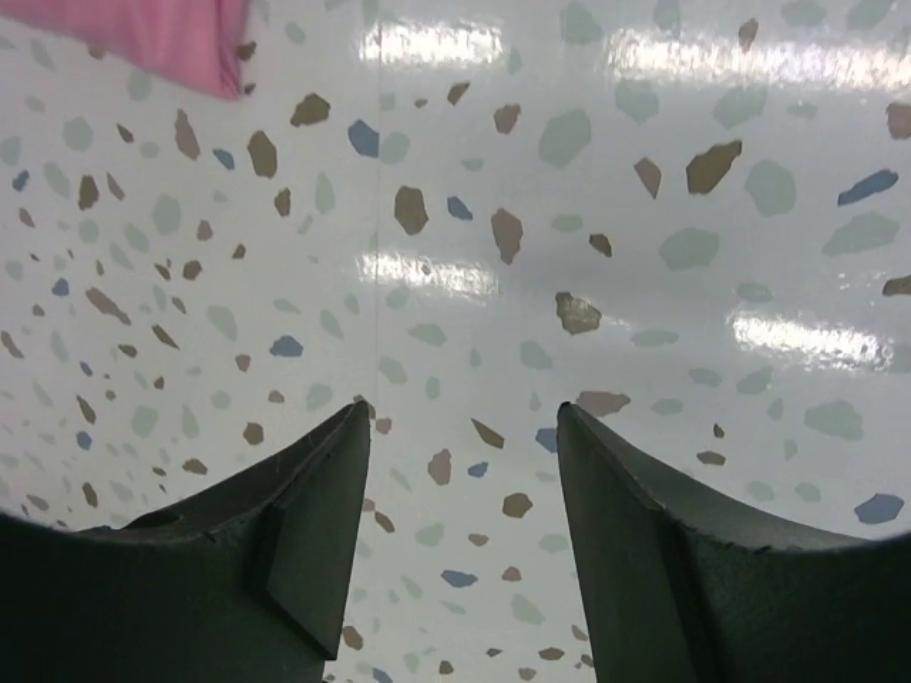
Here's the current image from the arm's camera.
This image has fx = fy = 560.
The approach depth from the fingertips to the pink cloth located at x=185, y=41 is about 6.3 inches.
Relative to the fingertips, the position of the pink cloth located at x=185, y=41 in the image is higher.
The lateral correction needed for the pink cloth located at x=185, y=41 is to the left.
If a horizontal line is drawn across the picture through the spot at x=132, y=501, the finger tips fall above it.
